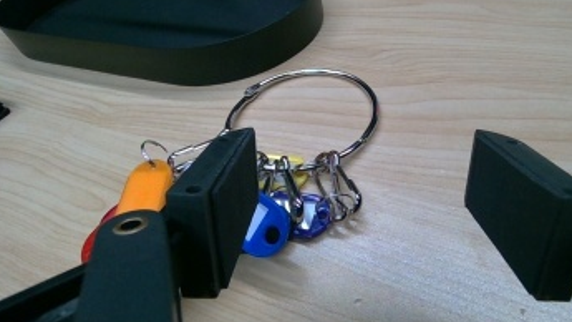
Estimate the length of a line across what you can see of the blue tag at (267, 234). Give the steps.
True size ≈ 1.9 cm
Endpoints: (260, 256), (277, 205)
Size in the image = √((277 - 260)² + (256 - 205)²) = 54 px
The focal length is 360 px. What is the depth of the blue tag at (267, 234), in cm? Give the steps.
Distance from the camera = focal length · true size / size in the image = 360 · 1.9 / 54 = 12.7 cm
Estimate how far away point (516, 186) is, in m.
0.080
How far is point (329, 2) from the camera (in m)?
0.302
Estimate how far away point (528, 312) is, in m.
0.127
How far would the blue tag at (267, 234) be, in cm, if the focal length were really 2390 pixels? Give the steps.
Distance from the camera = focal length · true size / size in the image = 2390 · 1.9 / 54 = 84.1 cm
